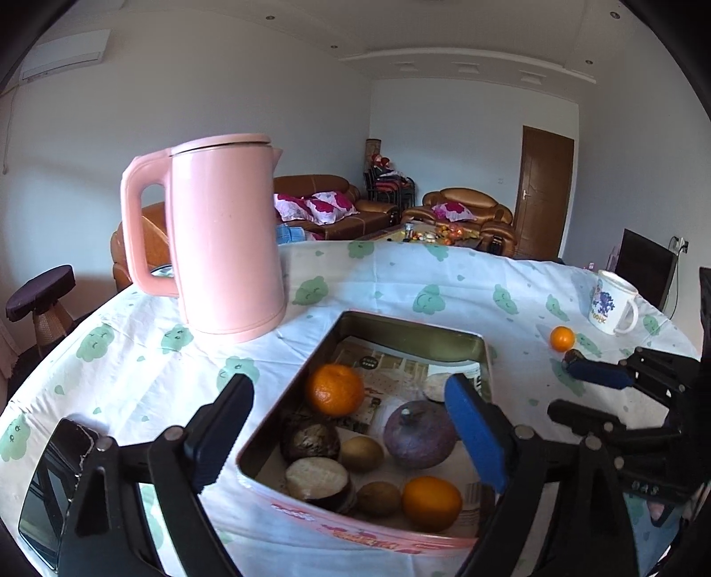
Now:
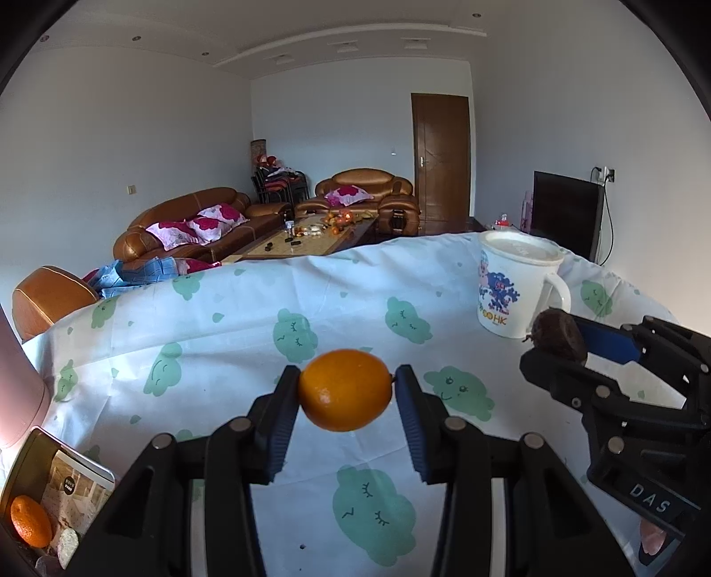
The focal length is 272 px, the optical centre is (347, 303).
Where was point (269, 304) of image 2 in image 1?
[490, 279]
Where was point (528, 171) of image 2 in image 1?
[619, 226]
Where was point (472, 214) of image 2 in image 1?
[561, 256]
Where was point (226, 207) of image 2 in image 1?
[340, 195]
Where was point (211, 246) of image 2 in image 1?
[326, 227]
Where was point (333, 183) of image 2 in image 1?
[441, 197]
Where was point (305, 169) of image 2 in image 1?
[414, 177]
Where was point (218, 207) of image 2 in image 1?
[333, 194]
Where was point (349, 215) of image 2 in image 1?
[460, 232]
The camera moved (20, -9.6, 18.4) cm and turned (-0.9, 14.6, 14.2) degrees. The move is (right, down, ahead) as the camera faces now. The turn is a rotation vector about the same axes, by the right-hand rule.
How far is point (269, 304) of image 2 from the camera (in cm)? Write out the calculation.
In image 1: (490, 279)
Lens distortion: too large to triangulate
Depth by eye ~ 28.7 cm
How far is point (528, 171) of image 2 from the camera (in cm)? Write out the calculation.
In image 1: (619, 226)
Lens distortion: too large to triangulate
Depth by eye ~ 183.7 cm
